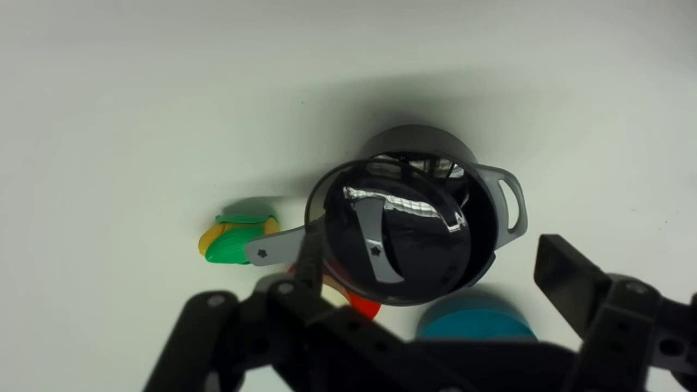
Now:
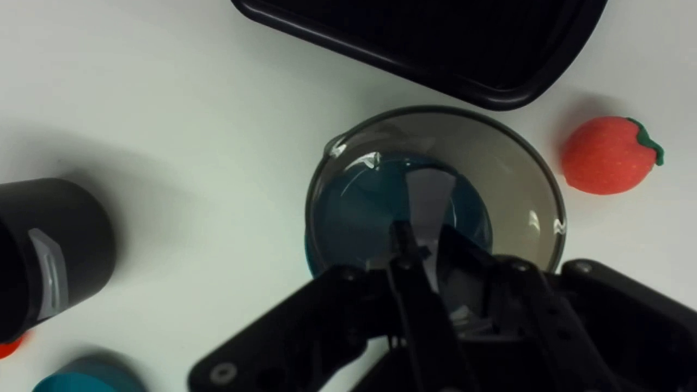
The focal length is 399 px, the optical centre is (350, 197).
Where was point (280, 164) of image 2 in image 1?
[645, 15]
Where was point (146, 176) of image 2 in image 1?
[480, 93]
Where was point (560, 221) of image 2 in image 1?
out of view
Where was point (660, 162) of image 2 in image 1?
out of view
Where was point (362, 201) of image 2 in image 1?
out of view
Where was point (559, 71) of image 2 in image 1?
out of view
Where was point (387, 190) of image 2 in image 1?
out of view
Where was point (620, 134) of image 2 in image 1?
out of view
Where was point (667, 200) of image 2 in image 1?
out of view
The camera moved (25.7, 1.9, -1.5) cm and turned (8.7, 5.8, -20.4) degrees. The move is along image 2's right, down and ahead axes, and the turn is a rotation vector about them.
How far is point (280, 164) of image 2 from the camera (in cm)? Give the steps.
Match in image 1: (645, 15)
Lens distortion: small
Corrected for the turn = (645, 15) rotated by (-8.7, -5.8, 20.4) degrees = (608, 186)
Parallax in x = 608 − 280 = 328 px
Pixels from centre = 608 − 350 = 258 px
Depth = (focal length × move right − pixels from centre × move ahead) / parallax = (399 × 25.7 − 258 × (-1.5)) / 328 = (10254.3 − (-387)) / 328 = 10641.3 / 328 = 32.4 cm
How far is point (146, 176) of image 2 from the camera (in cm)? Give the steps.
Match in image 1: (480, 93)
Lens distortion: small
Corrected for the turn = (480, 93) rotated by (-8.7, -5.8, 20.4) degrees = (451, 199)
Parallax in x = 451 − 146 = 305 px
Pixels from centre = 451 − 350 = 101 px
Depth = (focal length × move right − pixels from centre × move ahead) / parallax = (399 × 25.7 − 101 × (-1.5)) / 305 = (10254.3 − (-151.5)) / 305 = 10405.8 / 305 = 34.1 cm
